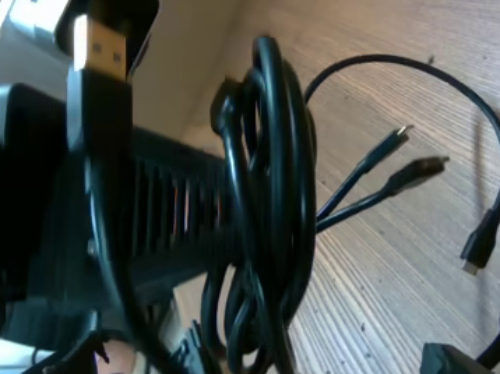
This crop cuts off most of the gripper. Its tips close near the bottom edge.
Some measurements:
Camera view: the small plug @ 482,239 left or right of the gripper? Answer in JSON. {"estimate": "right"}
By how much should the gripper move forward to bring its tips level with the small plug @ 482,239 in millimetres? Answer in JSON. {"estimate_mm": 189}
